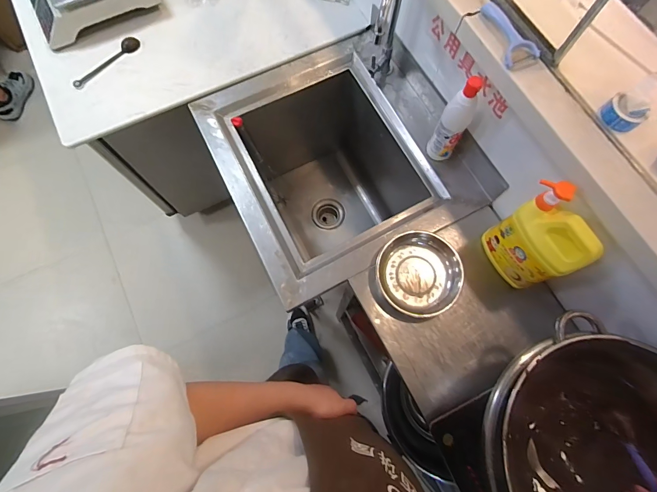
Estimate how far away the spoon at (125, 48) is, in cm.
94.2
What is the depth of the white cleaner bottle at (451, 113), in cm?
76.6
